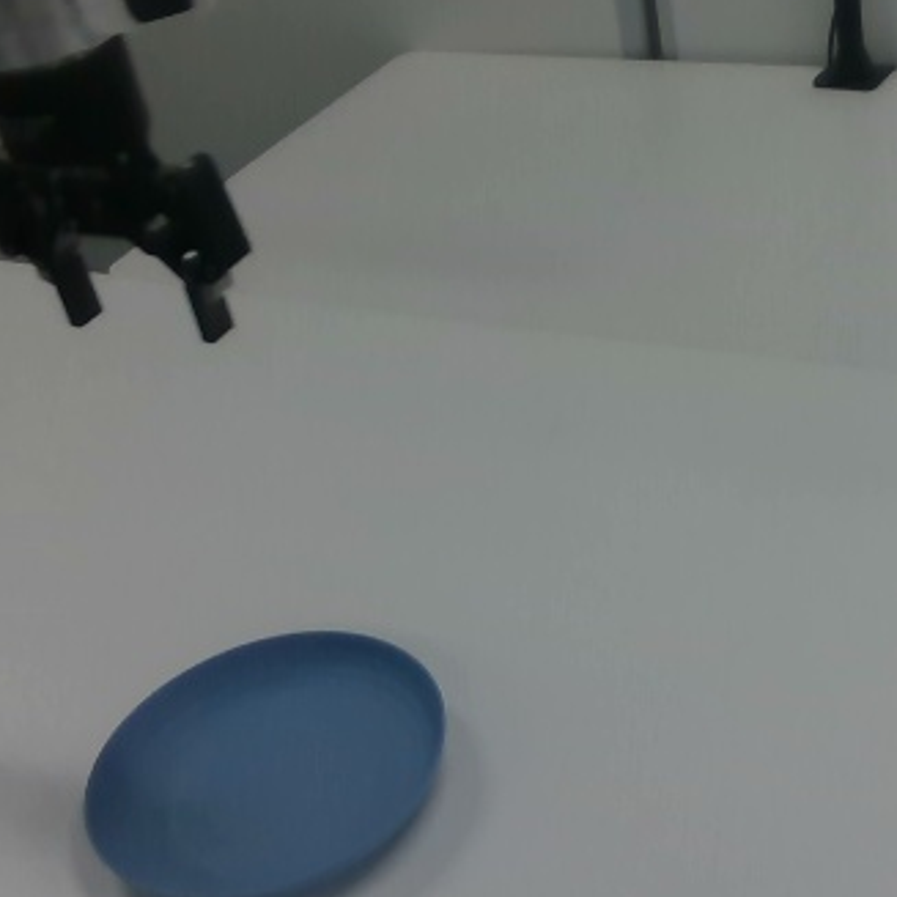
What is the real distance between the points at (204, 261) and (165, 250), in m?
0.024
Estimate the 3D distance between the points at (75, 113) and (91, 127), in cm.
1.0
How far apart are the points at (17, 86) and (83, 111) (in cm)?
3.3
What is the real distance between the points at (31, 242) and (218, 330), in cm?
12.2
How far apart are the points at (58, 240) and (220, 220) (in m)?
0.098
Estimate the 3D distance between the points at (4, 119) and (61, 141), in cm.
3.1
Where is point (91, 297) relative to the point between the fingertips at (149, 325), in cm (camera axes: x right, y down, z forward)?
-3.8, -1.7, 1.8
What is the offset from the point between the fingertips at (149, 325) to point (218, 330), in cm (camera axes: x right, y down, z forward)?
4.6, 0.5, -3.1
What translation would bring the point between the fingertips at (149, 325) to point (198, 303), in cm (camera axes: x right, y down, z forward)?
3.8, -0.9, -4.0
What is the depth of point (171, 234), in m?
0.876
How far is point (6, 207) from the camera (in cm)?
90.4
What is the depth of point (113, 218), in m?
0.865
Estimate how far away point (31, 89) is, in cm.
81.2
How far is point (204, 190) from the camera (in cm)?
85.5
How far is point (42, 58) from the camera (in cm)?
79.9
